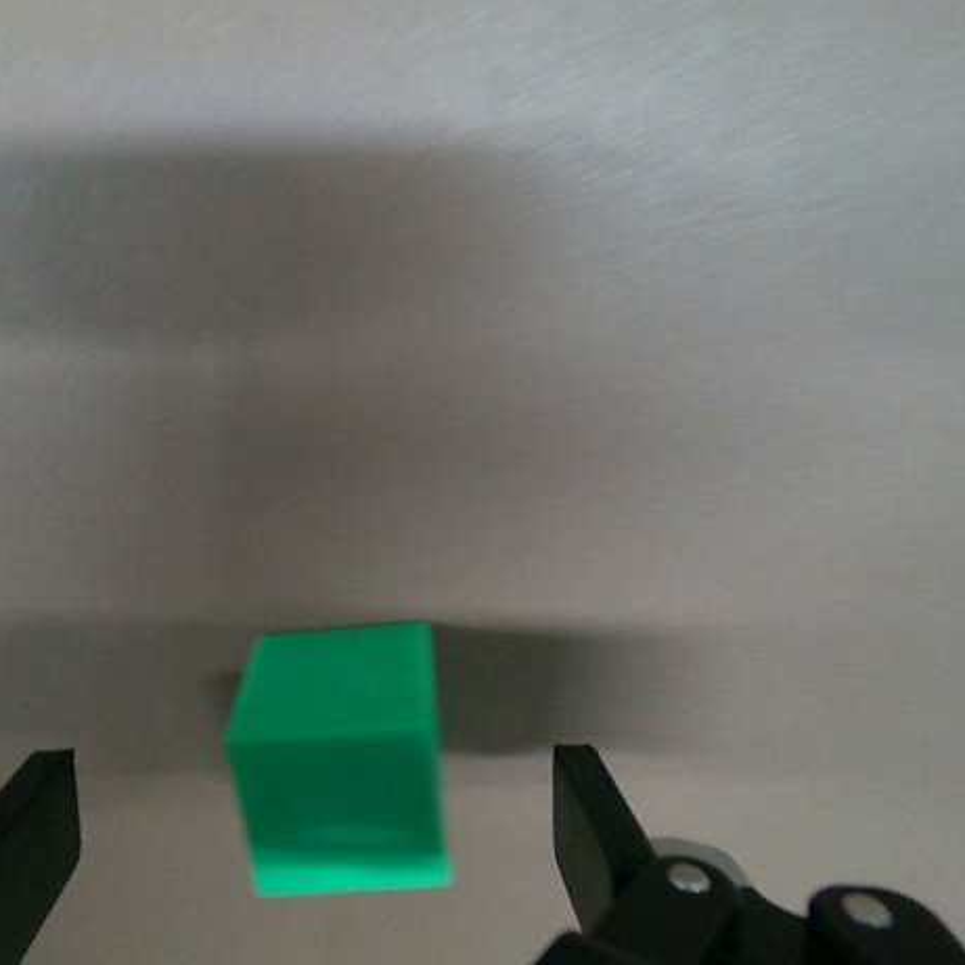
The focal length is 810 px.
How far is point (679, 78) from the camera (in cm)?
12.8
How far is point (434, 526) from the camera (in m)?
0.155
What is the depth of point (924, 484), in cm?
14.8
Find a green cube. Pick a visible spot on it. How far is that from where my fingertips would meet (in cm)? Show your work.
Where the fingertips would meet: at (316, 760), depth ≈ 16.4 cm
Green cube: at (338, 762), depth ≈ 13.6 cm
Forward = object depth - fingertip depth = 13.6 - 16.4 = -2.8 cm
Right of the fingertips ≈ 0.5 cm
Down from the fingertips ≈ -1.0 cm
Distance = √(forward² + right² + down²) = √((-2.8)² + 0.5² + (-1.0)²) = 3.0 cm
